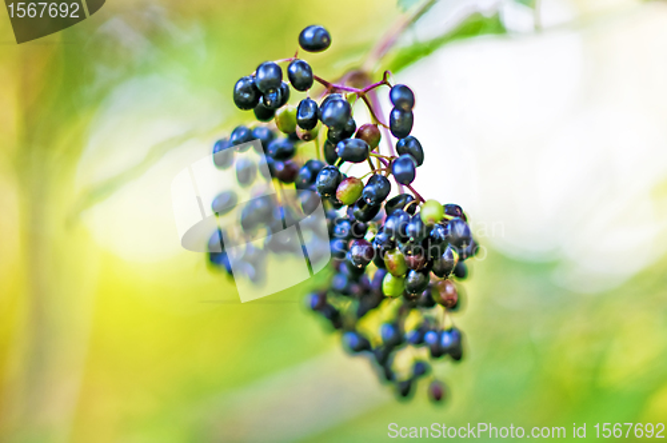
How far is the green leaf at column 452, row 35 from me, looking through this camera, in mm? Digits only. 148
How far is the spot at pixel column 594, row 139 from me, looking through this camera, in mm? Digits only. 200
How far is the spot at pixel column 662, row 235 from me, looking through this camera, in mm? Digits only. 191
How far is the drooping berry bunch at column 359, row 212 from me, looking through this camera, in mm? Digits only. 94
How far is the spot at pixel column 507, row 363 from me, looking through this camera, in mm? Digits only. 201
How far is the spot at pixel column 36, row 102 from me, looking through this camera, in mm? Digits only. 165
